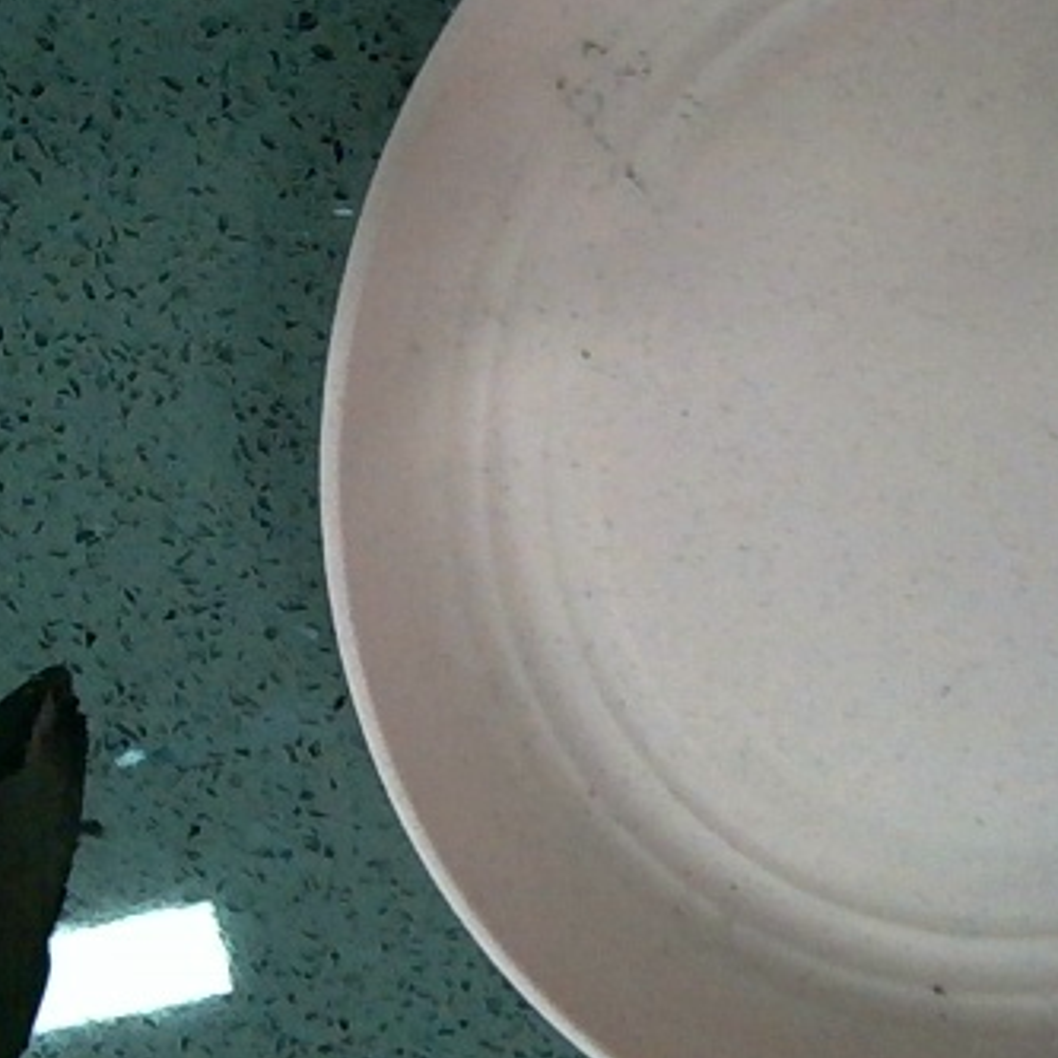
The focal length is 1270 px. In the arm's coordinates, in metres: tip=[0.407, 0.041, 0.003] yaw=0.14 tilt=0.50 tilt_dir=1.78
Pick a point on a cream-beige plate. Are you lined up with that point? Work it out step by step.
Cream-beige plate: at (922, 306)
Where the gripper would land: (560, 577)
Offset right in the picture ≈ 0.053 m
Offset up in the picture ≈ 0.042 m
Picture right, in the arm's axes = (cos(yaw), sin(yaw)) = (cos(0.14), sin(0.14)) = (0.990, 0.140)
Picture up, in the arm's axes = (-sin(yaw), cos(yaw)) = (-0.140, 0.990)
Move = offset right × picture right + offset up × picture up = 0.053 × (0.990, 0.140) + 0.042 × (-0.140, 0.990) = (0.047, 0.049) m
Target = tip + move = (0.407, 0.041) + (0.047, 0.049) = (0.454, 0.090) m
Length of the move = √(0.047² + 0.049²) = 0.068 m
Lined up (within 0.02 m)? 0.068 ≥ 0.02, so no
